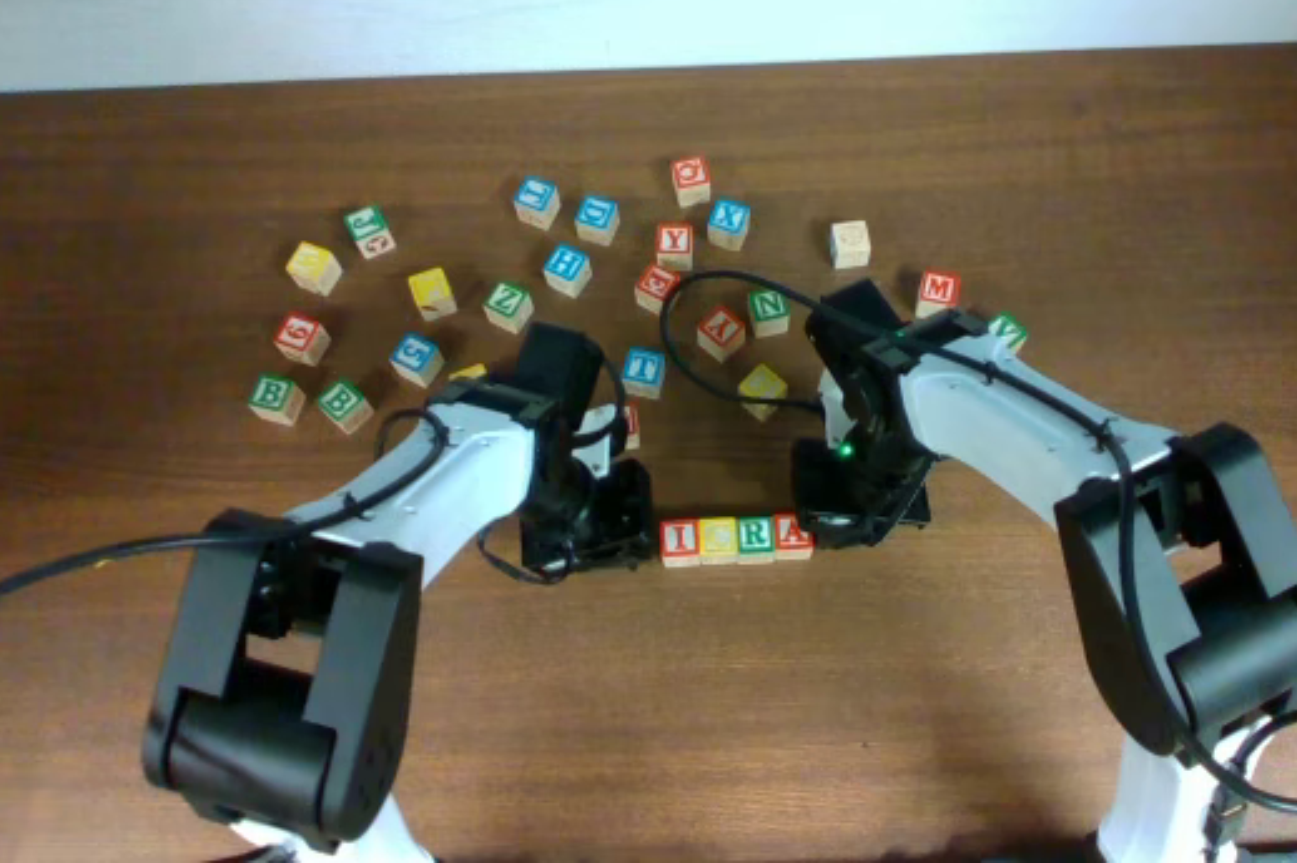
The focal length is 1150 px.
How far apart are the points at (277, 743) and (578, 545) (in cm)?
36.0
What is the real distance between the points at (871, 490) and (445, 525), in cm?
33.7
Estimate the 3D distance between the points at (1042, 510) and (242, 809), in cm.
39.3
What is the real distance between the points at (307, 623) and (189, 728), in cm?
6.5
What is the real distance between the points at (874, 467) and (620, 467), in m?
0.189
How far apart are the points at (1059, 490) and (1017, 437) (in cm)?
4.7
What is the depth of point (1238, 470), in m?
0.498
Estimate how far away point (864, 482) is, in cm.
79.9
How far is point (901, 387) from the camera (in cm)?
67.0
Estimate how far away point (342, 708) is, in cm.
46.7
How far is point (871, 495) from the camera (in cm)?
80.5
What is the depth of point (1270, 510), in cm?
50.0
